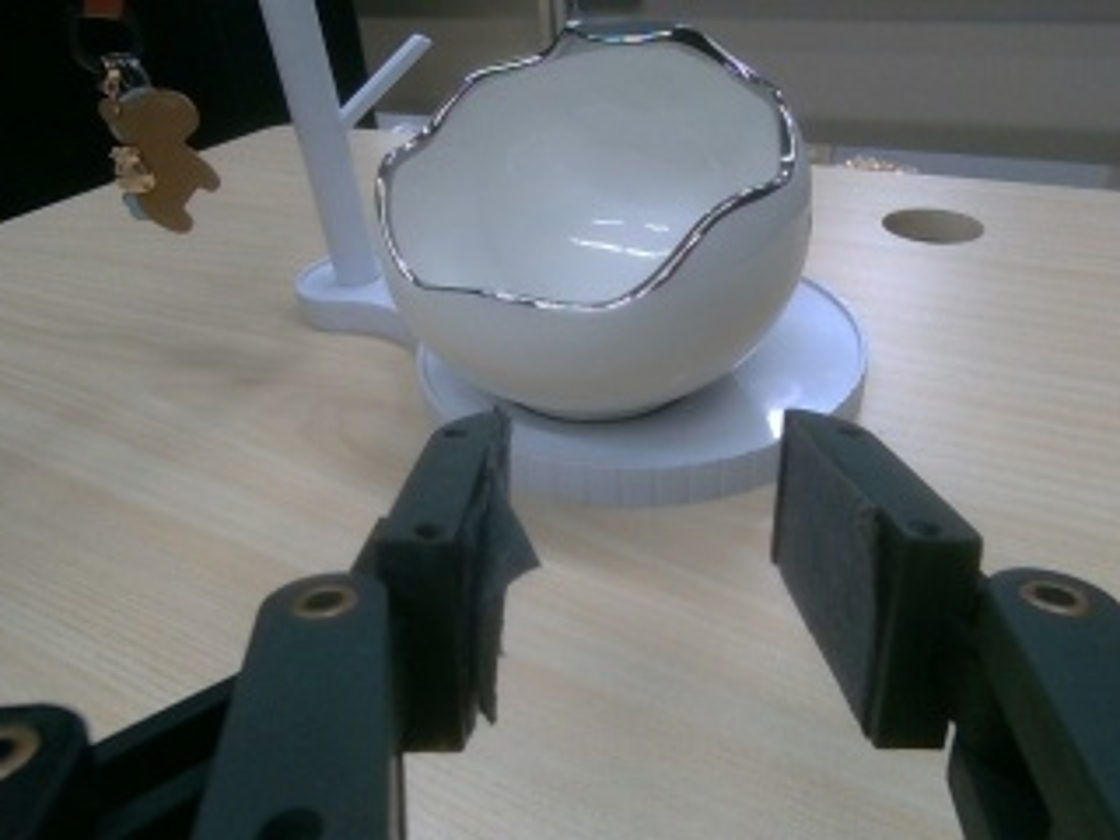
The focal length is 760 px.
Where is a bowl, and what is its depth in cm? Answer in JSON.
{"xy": [596, 187], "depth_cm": 28.2}
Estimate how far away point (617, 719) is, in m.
0.17
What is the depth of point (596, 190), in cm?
28.2
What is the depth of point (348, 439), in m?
0.27
